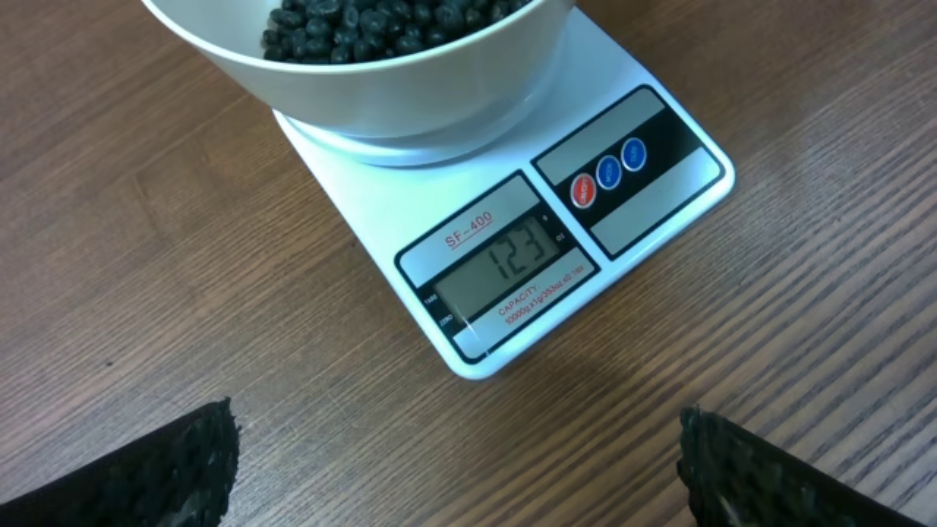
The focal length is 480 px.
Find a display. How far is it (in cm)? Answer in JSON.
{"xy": [521, 249], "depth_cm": 19.8}
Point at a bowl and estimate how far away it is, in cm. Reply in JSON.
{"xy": [407, 95], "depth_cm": 14.5}
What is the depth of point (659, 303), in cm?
20.8
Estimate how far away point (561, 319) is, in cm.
19.3
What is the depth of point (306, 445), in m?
0.198
